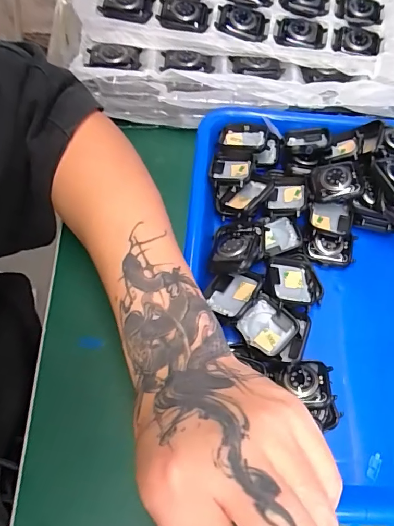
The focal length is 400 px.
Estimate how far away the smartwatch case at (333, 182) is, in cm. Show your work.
Endpoints: (310, 185), (362, 185)
True size ≈ 4.3 cm
Size in pixels = 362 - 310 = 52 px
Depth = focal length × true size / size in pixels = 400 × 4.3 / 52 = 33.1 cm
